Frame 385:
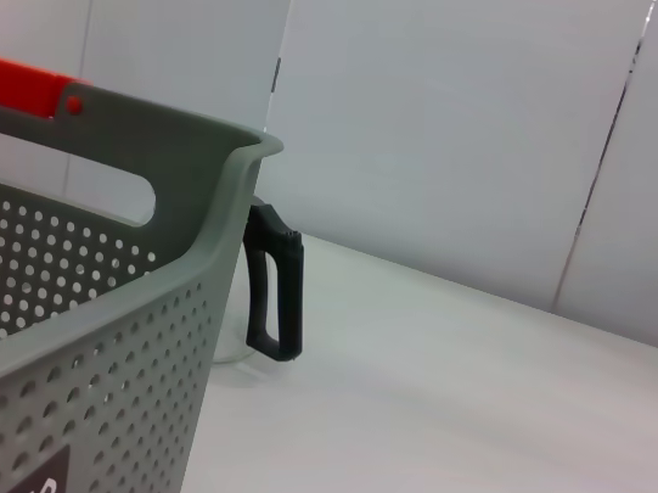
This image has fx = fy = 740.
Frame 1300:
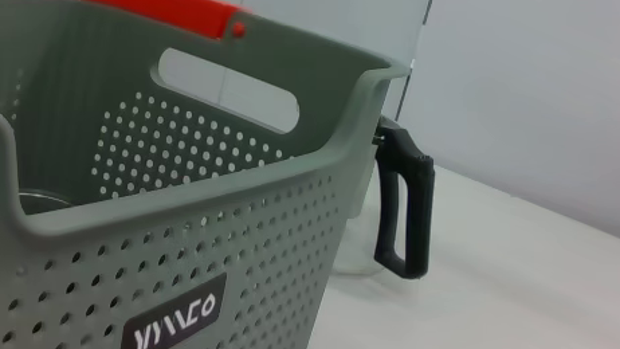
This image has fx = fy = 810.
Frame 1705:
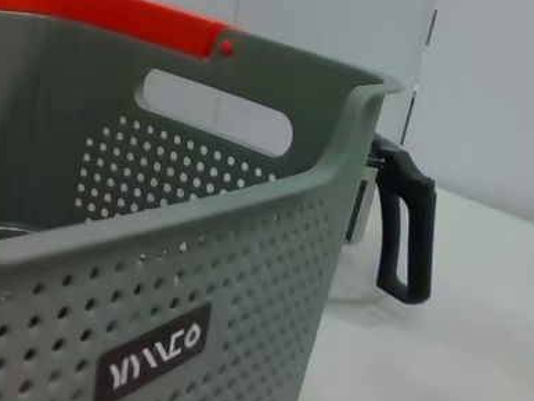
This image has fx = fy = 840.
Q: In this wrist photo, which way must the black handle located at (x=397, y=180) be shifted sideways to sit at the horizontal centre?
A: left
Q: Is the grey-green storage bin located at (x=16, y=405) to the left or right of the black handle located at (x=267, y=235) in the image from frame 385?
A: left
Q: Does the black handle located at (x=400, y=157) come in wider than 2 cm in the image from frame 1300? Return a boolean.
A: true
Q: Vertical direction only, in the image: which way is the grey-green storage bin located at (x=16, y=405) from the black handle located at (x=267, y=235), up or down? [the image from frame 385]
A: down
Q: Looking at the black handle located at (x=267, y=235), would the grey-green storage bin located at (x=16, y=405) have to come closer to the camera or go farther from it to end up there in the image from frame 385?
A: farther
